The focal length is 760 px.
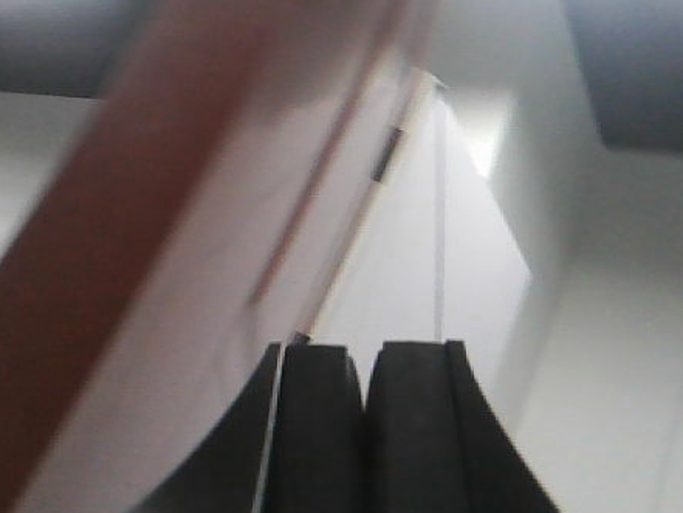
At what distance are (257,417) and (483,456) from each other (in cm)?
2.8

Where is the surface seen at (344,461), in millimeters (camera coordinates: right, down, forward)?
(0, 23, 90)

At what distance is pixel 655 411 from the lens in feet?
8.493

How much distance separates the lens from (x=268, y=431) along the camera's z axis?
0.094 metres

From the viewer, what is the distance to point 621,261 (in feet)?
9.533

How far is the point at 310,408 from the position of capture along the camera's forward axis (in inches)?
3.94

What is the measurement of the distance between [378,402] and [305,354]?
0.059 feet

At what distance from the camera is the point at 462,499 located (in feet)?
0.268

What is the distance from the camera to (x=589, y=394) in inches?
107.07

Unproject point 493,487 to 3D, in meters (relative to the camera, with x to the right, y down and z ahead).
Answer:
(0.016, 0.024, 0.083)

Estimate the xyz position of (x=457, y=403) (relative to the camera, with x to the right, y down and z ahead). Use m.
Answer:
(0.015, 0.018, 0.098)

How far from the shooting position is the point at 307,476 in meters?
0.088

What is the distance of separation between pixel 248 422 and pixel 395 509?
2.2 centimetres

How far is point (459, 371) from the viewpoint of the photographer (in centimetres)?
10.5

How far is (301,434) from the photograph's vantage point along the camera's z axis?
94 millimetres
